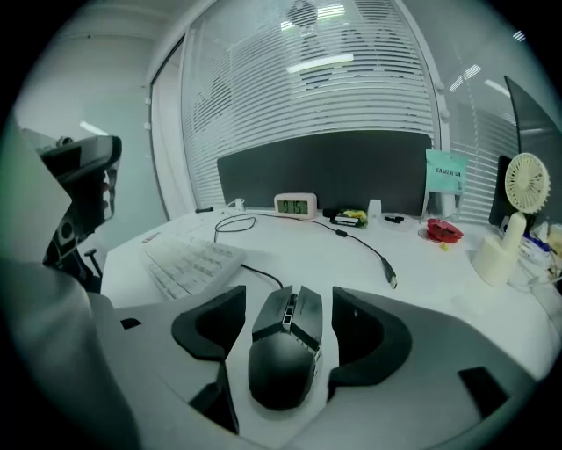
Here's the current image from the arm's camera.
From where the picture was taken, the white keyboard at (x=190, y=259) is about 20 cm away.
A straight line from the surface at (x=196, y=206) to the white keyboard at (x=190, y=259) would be 79 cm long.
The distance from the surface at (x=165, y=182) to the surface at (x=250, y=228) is 153 cm.
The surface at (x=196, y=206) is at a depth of 83 cm.
